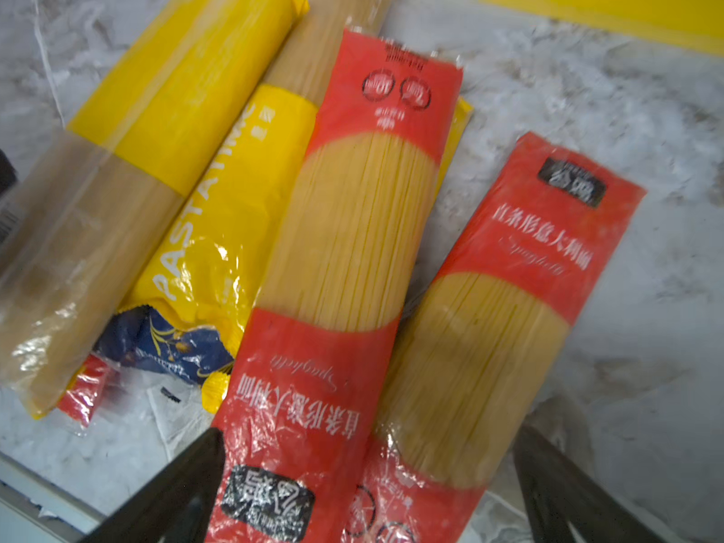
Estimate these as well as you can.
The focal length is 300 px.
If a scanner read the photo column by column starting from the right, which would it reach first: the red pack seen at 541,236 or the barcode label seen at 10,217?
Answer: The red pack
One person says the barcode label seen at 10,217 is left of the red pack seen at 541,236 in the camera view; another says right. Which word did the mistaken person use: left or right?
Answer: Right
